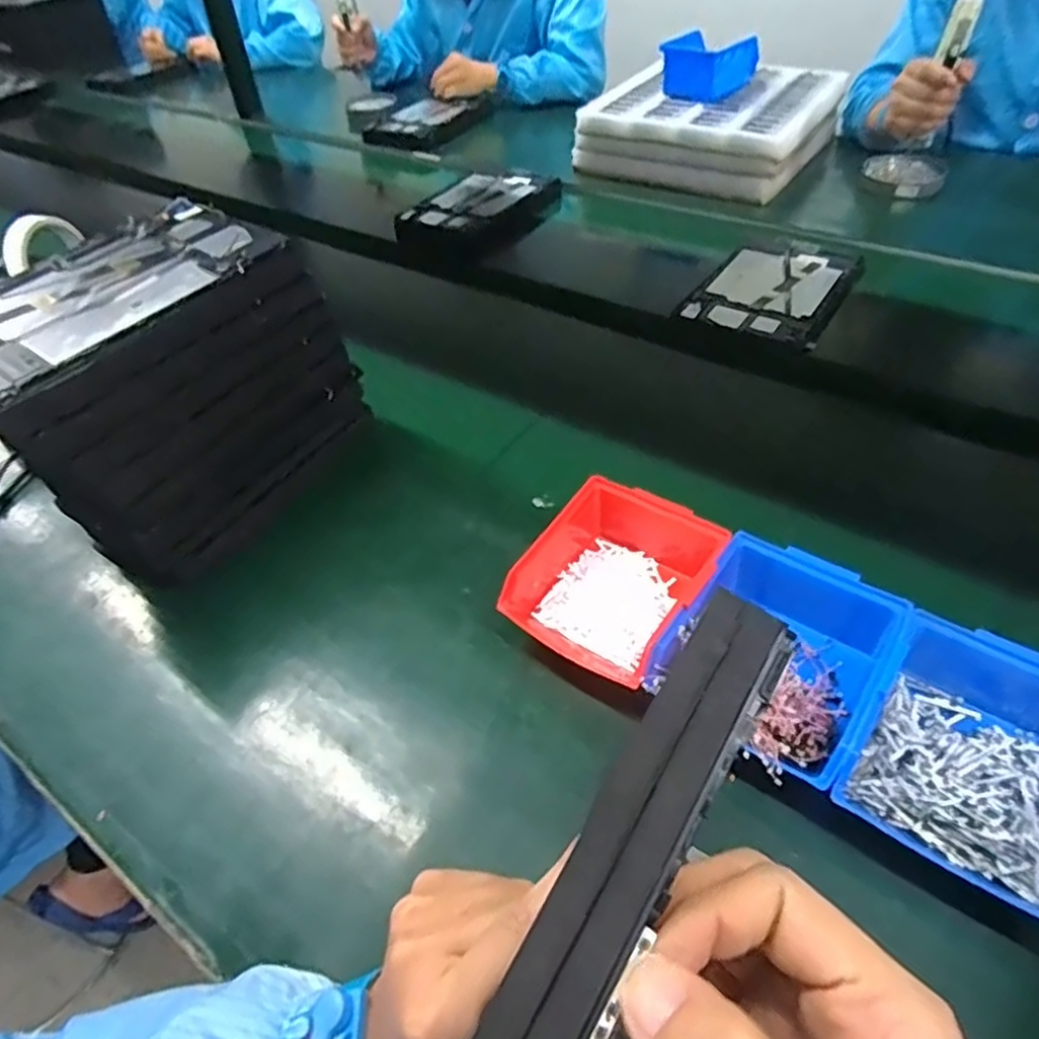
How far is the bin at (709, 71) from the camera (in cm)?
109.9
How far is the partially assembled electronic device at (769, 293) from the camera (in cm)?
84.2
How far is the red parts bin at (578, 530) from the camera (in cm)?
50.7
